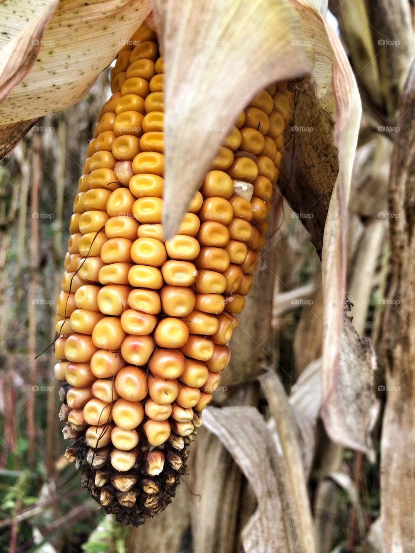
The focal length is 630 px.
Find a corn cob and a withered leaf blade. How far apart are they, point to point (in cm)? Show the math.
Corn cob: pixel (155, 285), depth ≈ 19.8 cm
Withered leaf blade: pixel (330, 215), depth ≈ 18.9 cm
Difference across the image ≈ 5.7 cm
Depth difference = 19.8 - 18.9 = 0.9 cm
Total distance = sqrt(difference across the image^2 + depth difference^2) = sqrt(5.7^2 + 0.9^2) = 5.8 cm
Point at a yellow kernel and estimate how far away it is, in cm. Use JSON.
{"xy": [177, 300], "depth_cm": 19.8}
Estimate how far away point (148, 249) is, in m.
0.197
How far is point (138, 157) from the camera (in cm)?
20.4
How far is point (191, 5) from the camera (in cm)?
16.7
